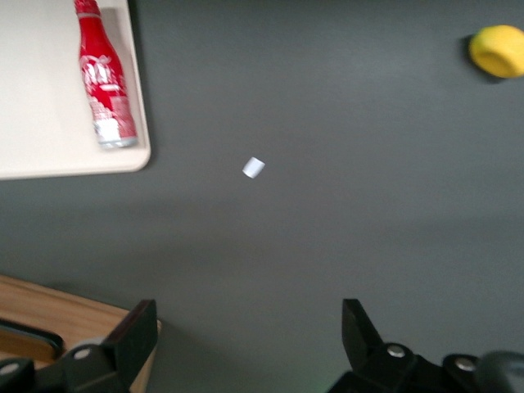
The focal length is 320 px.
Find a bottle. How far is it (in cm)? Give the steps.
Position in the image: (105, 82)
Edge pixels: (82, 77), (122, 68)
Span in the image = √((122 - 82)² + (77 - 68)²) = 41 px
True span ≈ 5.2 cm
Distance from the camera = focal length · true span / span in the image = 320 · 5.2 / 41 = 40.6 cm
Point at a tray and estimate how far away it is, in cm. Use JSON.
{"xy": [41, 123], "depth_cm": 46.9}
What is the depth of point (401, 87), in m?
0.455
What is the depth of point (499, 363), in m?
0.089
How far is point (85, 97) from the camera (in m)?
0.461
